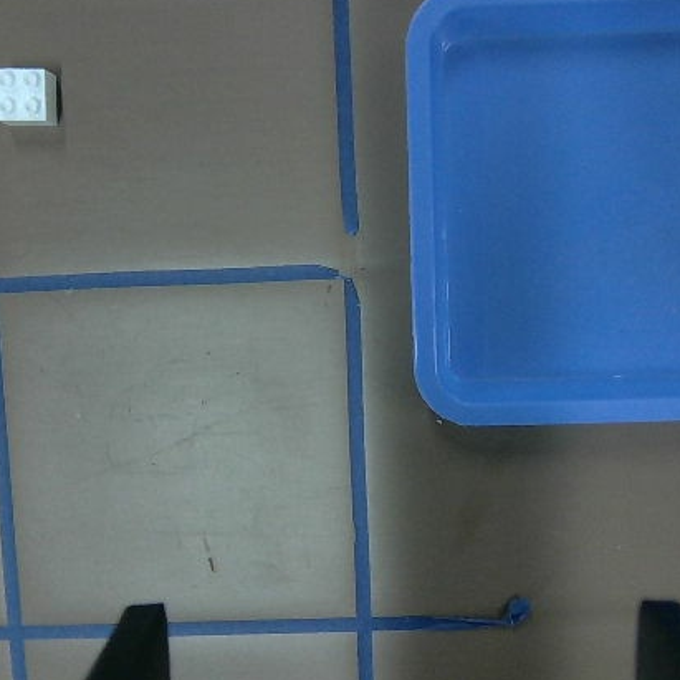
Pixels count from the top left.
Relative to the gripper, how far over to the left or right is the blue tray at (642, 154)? Looks like 17.2 centimeters to the right.
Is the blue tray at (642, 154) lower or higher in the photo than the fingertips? The blue tray at (642, 154) is higher in the photo.
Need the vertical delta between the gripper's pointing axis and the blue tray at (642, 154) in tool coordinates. The blue tray at (642, 154) is 13.4 centimeters up.
